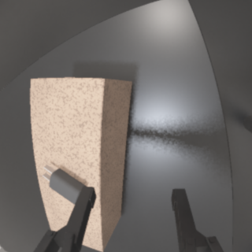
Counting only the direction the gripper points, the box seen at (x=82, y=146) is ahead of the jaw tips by 38 millimeters.
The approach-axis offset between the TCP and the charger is 16 millimeters.
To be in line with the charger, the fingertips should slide 74 millimeters to the left.
